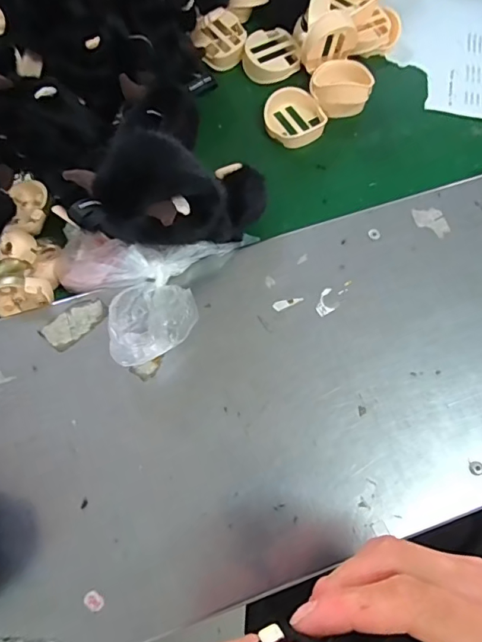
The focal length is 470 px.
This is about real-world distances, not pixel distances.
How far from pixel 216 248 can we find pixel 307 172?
0.136 m

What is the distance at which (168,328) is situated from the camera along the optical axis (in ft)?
1.077

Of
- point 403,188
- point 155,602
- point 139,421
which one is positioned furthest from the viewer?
point 403,188

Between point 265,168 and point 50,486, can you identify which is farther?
point 265,168

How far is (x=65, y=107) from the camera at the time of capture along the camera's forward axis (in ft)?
1.199

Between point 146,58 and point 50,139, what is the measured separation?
10.5 centimetres

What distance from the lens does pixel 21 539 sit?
307 millimetres

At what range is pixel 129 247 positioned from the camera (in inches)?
13.87

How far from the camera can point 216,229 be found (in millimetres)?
353

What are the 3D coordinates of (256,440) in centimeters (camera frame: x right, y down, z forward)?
(1.1, 8.3, 32.7)

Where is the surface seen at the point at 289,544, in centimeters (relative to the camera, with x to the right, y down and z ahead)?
(3.1, 14.5, 30.5)

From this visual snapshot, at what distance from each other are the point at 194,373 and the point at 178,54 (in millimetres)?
299

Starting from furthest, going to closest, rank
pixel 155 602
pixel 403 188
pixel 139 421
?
pixel 403 188 > pixel 139 421 > pixel 155 602

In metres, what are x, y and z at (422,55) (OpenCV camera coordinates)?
(0.190, -0.279, 0.496)

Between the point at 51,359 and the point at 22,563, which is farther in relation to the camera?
the point at 51,359

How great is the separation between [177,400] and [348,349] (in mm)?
131

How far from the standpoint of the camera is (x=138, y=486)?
0.317m

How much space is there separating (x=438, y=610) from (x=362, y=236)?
0.910 feet

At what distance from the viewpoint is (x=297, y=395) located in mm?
338

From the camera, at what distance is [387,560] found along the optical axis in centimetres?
19.6

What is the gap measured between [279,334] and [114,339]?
120 millimetres

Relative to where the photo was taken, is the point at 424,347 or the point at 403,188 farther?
the point at 403,188

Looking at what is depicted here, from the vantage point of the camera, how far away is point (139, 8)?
39.6 centimetres
